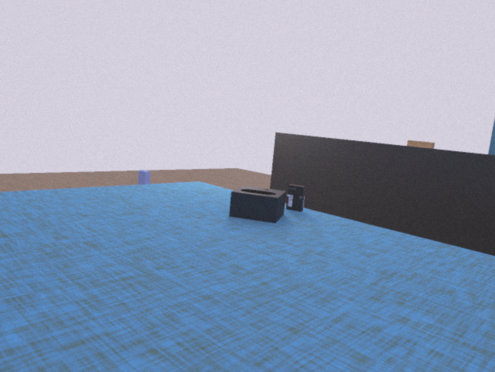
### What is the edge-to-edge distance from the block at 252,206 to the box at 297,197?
2.1 in

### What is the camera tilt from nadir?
81°

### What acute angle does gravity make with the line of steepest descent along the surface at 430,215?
0°

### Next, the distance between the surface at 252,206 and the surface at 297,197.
6.2 in

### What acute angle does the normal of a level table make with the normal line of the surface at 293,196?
90°

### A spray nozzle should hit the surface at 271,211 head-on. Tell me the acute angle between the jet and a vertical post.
90°

